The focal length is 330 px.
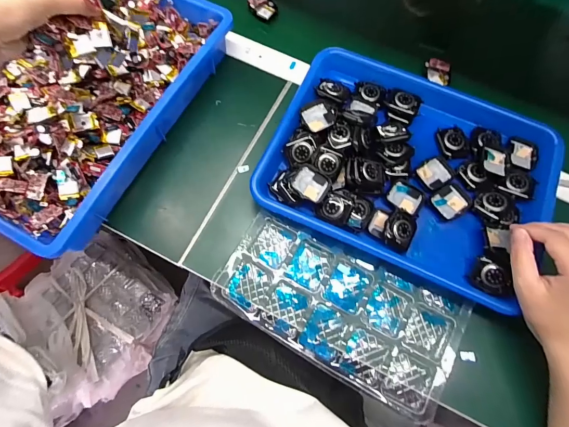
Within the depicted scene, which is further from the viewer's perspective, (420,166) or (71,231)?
(420,166)

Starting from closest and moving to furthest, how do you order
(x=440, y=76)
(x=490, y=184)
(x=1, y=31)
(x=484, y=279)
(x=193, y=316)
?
(x=1, y=31)
(x=484, y=279)
(x=490, y=184)
(x=440, y=76)
(x=193, y=316)

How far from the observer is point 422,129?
42.7 cm

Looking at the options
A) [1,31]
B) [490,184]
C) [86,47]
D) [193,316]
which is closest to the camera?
[1,31]

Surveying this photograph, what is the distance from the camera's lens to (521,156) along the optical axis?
0.42 m

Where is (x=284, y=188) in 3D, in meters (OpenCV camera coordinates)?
(-0.001, -0.030, 0.378)

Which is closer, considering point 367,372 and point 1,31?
point 1,31

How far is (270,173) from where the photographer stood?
39.6cm

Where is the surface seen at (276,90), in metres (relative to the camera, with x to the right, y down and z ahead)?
(-0.011, -0.175, 0.463)

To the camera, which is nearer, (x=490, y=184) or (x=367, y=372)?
(x=367, y=372)

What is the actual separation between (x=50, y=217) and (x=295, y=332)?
0.30 meters

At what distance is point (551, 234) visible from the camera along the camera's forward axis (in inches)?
12.70

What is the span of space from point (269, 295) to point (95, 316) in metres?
0.67

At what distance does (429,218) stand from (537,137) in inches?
6.76

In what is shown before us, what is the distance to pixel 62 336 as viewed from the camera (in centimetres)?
80.8

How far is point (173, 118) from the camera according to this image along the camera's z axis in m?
0.42

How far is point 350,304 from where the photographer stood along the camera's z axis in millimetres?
378

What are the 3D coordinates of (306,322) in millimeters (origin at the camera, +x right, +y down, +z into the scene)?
(24, 121, 370)

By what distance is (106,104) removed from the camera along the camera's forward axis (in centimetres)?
39.3

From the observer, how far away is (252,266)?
0.38 m

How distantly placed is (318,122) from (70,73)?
318 millimetres

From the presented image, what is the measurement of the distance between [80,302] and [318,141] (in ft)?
2.58

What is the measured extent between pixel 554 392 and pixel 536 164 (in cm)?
25.1
